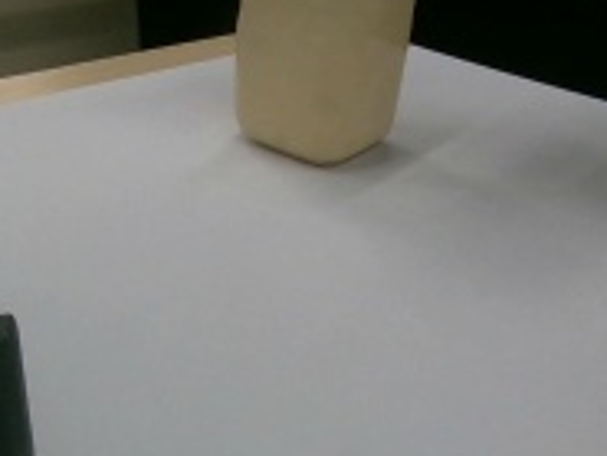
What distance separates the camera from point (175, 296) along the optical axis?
296mm

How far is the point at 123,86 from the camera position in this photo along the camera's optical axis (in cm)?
51.1

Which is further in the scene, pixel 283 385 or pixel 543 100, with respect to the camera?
pixel 543 100

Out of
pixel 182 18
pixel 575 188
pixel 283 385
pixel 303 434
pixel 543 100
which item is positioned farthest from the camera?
pixel 182 18

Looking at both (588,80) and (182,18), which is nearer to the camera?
(588,80)

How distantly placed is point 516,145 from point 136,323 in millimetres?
315

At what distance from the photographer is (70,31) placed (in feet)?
5.608

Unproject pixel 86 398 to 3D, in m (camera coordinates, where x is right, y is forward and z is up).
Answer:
(-0.074, 0.238, -0.059)

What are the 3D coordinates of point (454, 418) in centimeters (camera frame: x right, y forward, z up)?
(5.4, 24.9, -6.8)

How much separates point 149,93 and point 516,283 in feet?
0.974

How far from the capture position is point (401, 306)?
0.307m

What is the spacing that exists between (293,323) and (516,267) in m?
0.124

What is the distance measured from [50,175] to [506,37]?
26.80 inches

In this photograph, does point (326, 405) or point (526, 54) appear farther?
point (526, 54)

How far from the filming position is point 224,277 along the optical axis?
313 millimetres

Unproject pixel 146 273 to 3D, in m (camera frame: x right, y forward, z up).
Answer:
(-0.069, 0.308, -0.021)

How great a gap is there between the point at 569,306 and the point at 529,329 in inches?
1.23

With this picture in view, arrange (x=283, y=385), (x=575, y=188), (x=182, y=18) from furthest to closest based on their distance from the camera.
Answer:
(x=182, y=18), (x=575, y=188), (x=283, y=385)

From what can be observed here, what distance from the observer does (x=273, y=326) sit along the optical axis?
0.939 feet

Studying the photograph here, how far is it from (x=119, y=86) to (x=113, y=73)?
0.330ft

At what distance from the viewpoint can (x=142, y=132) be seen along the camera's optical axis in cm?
44.5

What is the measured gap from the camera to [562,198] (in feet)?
1.393

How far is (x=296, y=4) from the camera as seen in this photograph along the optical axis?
0.385 m
